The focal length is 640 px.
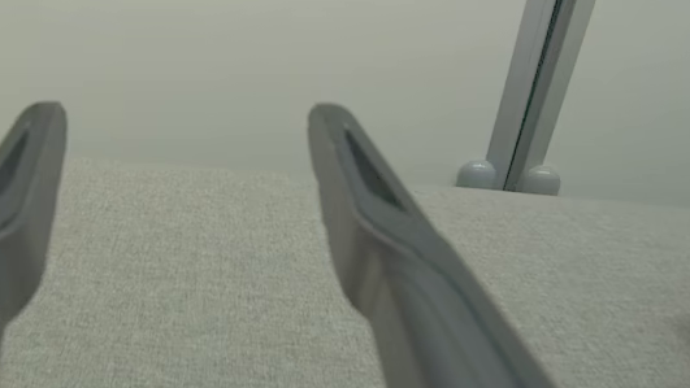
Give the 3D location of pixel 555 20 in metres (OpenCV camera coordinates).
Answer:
(0.218, -0.183, 0.701)

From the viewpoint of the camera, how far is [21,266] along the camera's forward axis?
0.08 meters

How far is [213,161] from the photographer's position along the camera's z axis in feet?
2.39

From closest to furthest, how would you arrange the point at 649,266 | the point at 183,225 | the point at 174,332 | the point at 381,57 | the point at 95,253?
the point at 174,332 < the point at 95,253 < the point at 183,225 < the point at 649,266 < the point at 381,57

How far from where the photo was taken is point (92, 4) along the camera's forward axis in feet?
2.02

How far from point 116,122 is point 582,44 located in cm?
50.6

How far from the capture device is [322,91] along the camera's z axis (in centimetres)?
69.8

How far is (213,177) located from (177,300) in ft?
0.42

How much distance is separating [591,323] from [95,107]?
1.763 ft

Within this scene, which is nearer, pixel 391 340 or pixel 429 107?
pixel 391 340

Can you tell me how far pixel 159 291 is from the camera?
0.31 m

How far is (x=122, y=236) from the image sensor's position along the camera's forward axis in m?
0.34

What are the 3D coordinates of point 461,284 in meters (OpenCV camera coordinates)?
(0.013, 0.010, 0.080)

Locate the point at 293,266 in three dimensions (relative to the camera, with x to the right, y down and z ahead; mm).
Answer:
(-27, 38, 343)

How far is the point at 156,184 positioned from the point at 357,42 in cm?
34.5

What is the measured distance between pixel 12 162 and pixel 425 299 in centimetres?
5.7

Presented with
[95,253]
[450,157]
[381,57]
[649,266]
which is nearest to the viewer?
[95,253]

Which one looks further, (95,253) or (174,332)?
(95,253)

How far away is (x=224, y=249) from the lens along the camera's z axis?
0.34m

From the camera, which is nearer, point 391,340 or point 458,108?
point 391,340

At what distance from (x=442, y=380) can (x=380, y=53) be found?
63.5 cm

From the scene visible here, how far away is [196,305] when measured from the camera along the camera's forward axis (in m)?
0.30

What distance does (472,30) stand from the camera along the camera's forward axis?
2.238 feet
